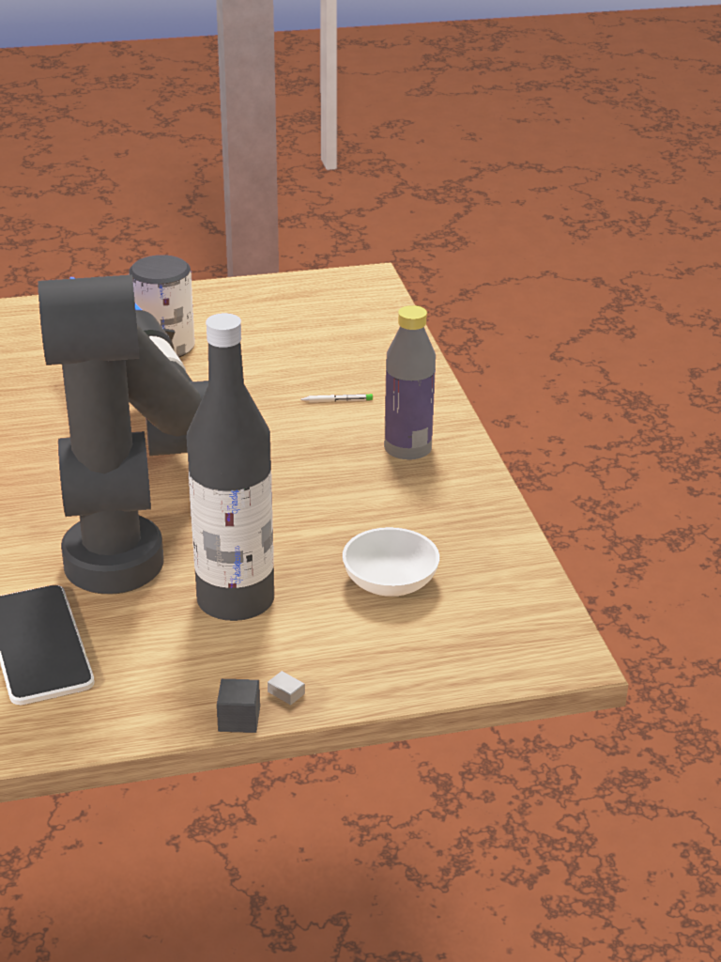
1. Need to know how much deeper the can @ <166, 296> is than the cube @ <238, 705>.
I'd say 0.51 metres.
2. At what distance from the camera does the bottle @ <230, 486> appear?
Around 1.37 metres.
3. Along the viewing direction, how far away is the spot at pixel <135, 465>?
The camera is 1.43 metres from the spot at pixel <135, 465>.
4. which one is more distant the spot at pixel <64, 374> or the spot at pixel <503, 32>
The spot at pixel <503, 32>, I'd say.
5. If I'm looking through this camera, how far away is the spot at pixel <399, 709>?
Roughly 1.35 metres.
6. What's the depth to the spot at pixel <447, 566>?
Roughly 1.53 metres.
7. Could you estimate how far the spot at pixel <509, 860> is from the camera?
2.44 metres.
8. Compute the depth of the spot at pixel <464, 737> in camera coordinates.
That's 2.67 metres.
